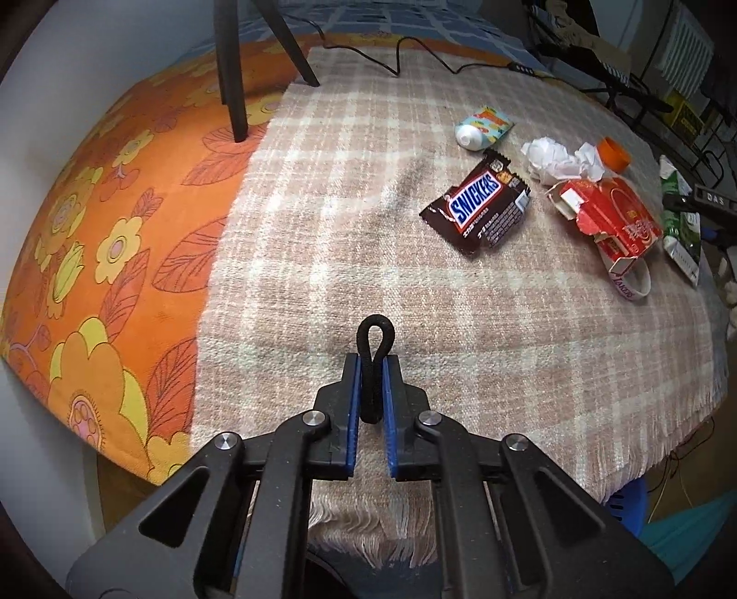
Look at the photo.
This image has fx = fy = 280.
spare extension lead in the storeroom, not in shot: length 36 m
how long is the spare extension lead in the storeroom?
36 m
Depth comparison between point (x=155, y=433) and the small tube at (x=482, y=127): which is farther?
The small tube at (x=482, y=127).
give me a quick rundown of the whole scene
A gripper is reaching over a pale plaid blanket with fringed edges, laid on top of an orange floral cloth. Small items are scattered on the far right half, including a candy bar, a small tube, crumpled white paper and a torn red carton. Dark legs and a cable show at the top, with more clutter at the right edge.
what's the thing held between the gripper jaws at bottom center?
a looped black cord or strap
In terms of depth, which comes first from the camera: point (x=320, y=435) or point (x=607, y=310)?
Point (x=320, y=435).
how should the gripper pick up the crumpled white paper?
Close gently around the bulk of it and lift slowly so it doesn't tear or flatten.
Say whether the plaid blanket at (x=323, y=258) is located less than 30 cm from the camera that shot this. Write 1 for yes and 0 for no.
1
